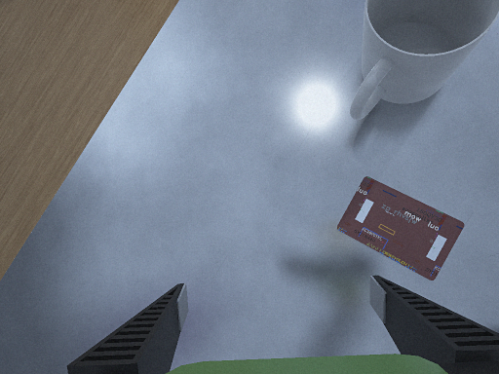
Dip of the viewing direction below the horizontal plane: 73 deg
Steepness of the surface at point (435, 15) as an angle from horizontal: 87 deg
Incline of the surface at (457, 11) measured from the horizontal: 87 deg
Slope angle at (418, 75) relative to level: 88 deg
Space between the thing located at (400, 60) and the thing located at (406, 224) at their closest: 5.1 cm
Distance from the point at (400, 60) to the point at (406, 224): 13.2 cm
